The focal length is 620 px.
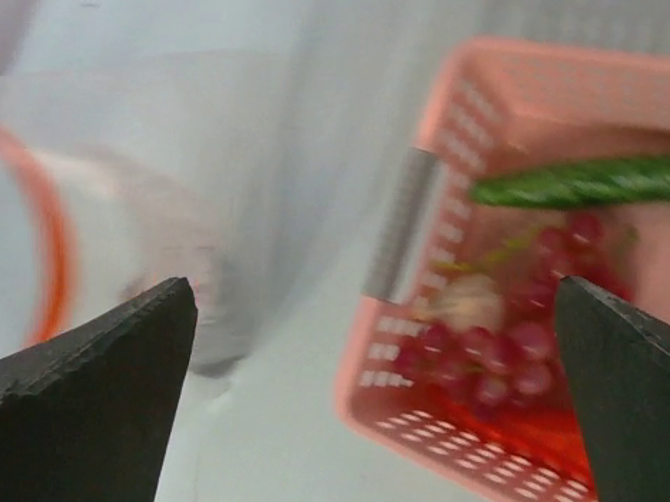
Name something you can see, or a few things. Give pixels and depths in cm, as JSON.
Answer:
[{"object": "food", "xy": [523, 332], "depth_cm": 29.9}]

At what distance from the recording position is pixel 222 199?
0.485 meters

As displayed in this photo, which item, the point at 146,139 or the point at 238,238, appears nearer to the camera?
the point at 238,238

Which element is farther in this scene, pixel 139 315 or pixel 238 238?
pixel 238 238

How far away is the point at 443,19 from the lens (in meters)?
0.415

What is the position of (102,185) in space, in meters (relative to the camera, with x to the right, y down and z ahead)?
(-0.206, -0.059, 0.559)

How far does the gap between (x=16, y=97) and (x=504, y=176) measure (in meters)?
0.541

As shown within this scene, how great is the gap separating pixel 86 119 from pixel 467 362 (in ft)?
1.458

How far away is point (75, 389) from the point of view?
3.71 inches

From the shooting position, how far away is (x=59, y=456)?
0.297 feet

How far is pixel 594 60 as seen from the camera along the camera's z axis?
0.912ft

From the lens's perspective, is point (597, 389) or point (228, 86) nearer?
point (597, 389)

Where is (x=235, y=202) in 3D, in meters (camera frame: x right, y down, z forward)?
(-0.075, -0.038, 0.478)

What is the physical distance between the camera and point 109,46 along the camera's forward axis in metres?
0.592

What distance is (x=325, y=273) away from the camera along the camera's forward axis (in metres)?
0.426

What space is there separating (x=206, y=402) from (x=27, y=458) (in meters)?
0.388

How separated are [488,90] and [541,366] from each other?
0.154 meters

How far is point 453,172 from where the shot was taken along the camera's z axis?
1.105 feet
